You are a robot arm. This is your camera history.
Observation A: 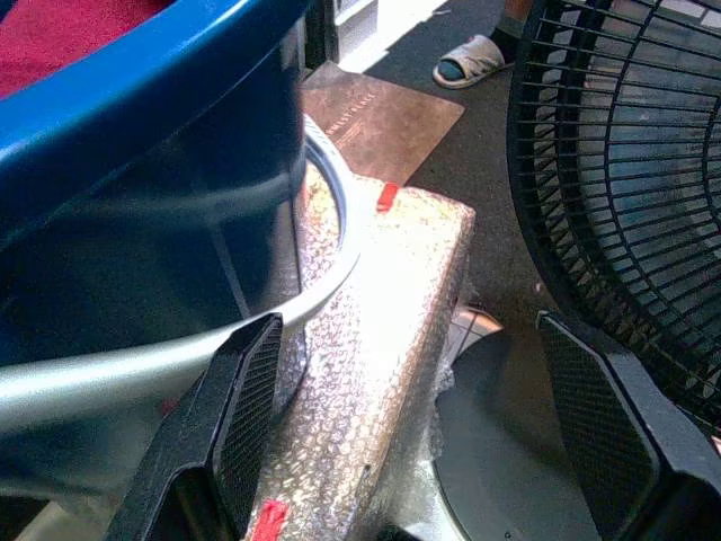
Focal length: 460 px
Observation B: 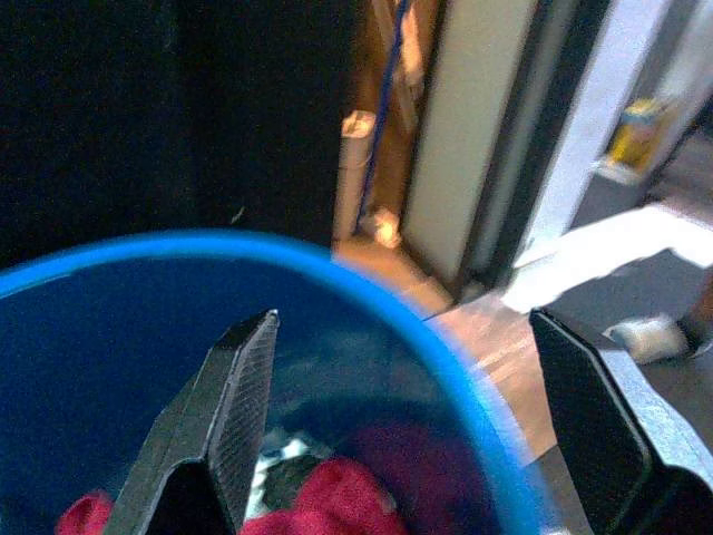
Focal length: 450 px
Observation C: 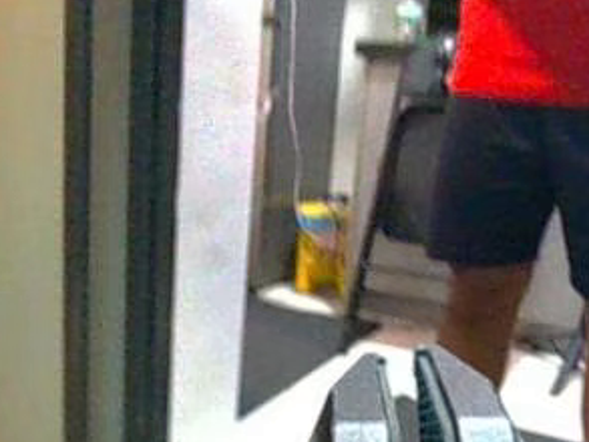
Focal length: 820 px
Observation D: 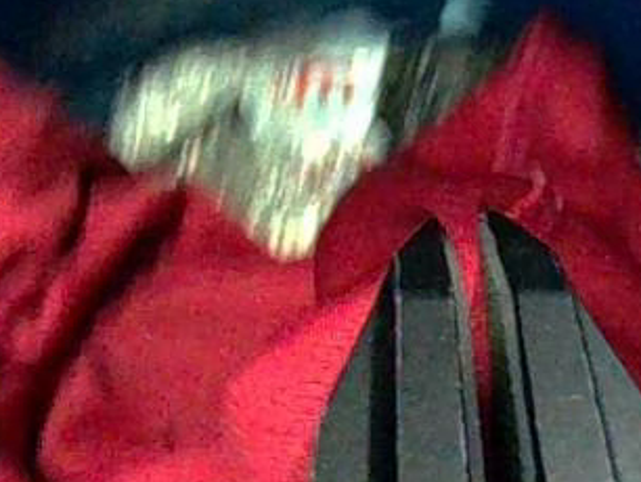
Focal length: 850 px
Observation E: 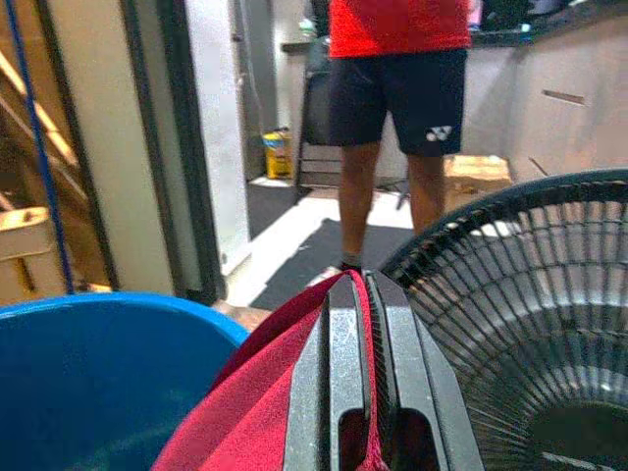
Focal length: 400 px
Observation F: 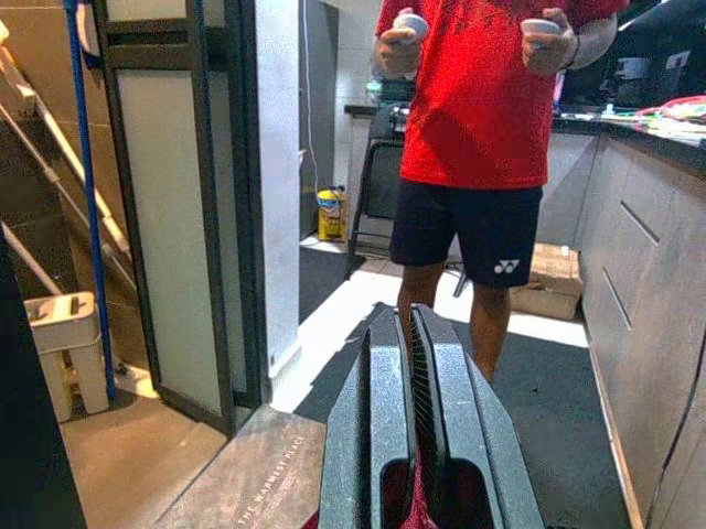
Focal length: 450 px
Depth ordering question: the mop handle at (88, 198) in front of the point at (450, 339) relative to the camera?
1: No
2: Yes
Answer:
1
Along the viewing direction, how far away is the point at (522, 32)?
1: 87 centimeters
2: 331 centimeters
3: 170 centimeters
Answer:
1
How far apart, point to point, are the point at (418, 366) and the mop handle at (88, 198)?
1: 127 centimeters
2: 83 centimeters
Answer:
1
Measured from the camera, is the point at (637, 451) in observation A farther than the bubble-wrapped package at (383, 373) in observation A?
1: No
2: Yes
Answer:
1
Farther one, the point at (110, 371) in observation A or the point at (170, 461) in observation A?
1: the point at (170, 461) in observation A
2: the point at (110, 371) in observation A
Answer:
2
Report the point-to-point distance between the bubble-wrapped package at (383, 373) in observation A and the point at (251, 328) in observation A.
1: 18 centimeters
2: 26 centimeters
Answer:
2
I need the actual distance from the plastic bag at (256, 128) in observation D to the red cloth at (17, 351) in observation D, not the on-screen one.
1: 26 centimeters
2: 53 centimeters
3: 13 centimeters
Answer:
3
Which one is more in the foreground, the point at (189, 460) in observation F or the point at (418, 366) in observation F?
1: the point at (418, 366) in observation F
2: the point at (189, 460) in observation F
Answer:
1
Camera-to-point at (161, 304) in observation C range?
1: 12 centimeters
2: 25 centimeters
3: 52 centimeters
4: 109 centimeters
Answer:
4
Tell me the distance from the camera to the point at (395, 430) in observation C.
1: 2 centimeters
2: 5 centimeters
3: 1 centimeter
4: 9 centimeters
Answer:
4
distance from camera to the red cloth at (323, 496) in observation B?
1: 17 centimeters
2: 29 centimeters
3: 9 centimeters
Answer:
2
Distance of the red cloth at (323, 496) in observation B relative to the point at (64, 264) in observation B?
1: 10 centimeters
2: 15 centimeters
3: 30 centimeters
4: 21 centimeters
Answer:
4
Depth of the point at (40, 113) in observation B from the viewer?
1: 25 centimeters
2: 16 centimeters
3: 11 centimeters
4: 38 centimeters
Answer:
1
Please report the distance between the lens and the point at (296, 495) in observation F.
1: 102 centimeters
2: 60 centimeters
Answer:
1
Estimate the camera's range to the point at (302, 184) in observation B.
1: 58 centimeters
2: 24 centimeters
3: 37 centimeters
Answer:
3
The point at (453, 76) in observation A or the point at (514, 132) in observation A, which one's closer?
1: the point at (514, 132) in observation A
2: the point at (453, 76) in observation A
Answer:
1
